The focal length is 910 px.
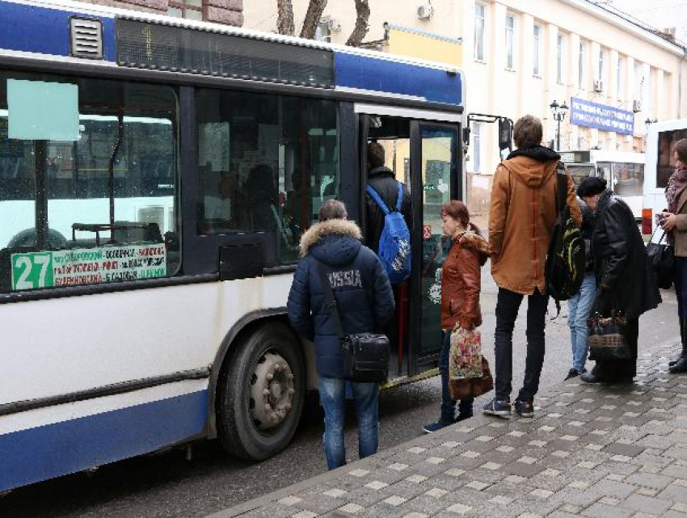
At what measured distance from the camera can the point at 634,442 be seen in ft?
17.9

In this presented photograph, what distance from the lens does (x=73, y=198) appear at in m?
4.82

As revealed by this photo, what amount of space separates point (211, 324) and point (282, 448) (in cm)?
108

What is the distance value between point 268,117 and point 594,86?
129 feet

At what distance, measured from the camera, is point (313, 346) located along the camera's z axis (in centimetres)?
627

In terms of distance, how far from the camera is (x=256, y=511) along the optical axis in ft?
14.2

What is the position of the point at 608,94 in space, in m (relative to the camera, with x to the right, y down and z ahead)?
(13.05, -8.09, 44.91)

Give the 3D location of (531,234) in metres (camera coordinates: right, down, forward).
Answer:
(1.22, -0.16, 5.92)

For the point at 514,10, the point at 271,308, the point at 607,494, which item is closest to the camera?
the point at 607,494

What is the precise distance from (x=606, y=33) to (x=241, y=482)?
138ft

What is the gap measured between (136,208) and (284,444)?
75.6 inches

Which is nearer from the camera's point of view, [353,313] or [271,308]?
[353,313]

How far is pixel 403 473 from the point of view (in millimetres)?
4867

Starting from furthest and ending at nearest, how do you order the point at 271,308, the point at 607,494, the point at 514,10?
1. the point at 514,10
2. the point at 271,308
3. the point at 607,494

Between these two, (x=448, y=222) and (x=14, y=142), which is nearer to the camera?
(x=14, y=142)

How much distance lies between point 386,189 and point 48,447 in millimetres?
3143

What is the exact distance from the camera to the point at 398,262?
6656mm

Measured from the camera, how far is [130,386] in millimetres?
5059

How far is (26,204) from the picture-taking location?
461cm

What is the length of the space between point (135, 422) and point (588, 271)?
3.99 meters

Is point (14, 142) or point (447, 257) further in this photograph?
point (447, 257)

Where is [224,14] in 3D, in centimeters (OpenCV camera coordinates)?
(-225, -461, 1716)

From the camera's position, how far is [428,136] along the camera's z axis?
7.44 meters
